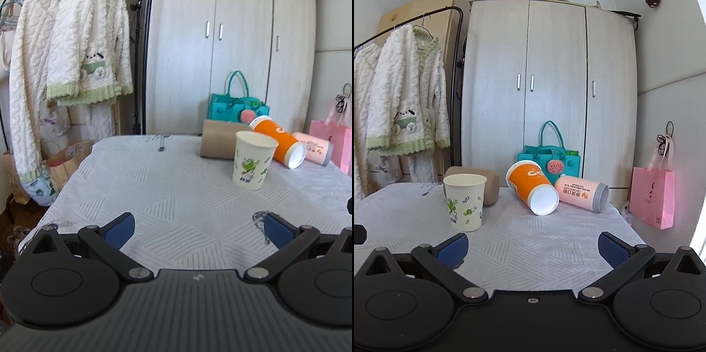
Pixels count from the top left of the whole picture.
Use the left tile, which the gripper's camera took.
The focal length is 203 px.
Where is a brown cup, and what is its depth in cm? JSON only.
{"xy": [218, 139], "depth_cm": 38.3}
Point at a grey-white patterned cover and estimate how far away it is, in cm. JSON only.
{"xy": [167, 195], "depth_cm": 28.9}
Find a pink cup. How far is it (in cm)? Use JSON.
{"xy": [315, 149], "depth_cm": 43.1}
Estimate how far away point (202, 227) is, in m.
0.23
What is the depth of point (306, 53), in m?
1.02
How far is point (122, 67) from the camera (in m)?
0.85
